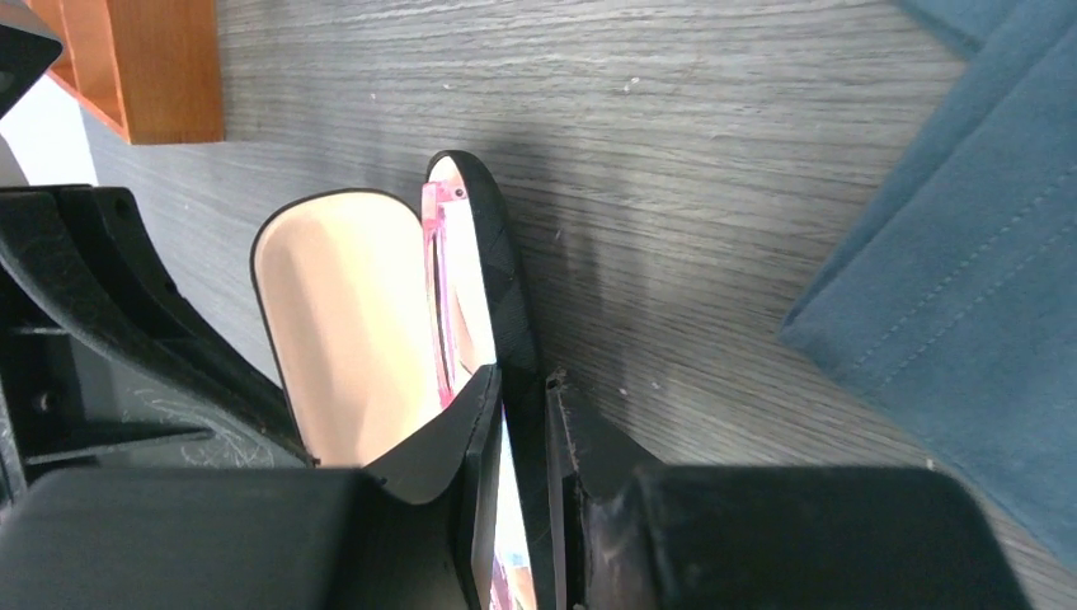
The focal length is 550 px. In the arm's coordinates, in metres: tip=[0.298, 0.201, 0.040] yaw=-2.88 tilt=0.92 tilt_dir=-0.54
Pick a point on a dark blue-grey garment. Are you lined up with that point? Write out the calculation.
Dark blue-grey garment: at (932, 317)
Going straight down, the gripper lands at: (587, 351)
Gap right in the picture ≈ 0.085 m
Gap up in the picture ≈ 0.028 m
Picture right, in the arm's axes = (cos(yaw), sin(yaw)) = (cos(-2.88), sin(-2.88)) = (-0.966, -0.259)
Picture up, in the arm's axes = (-sin(yaw), cos(yaw)) = (0.259, -0.966)
Move = gap right * picture right + gap up * picture up = 0.085 * (-0.966, -0.259) + 0.028 * (0.259, -0.966) = (-0.075, -0.049) m
New position = tip + move = (0.298, 0.201) + (-0.075, -0.049) = (0.223, 0.152) m
Length of the move = sqrt((-0.075)^2 + (-0.049)^2) = 0.090 m
Lined up (within 0.02 m)? 0.090 >= 0.02, so no
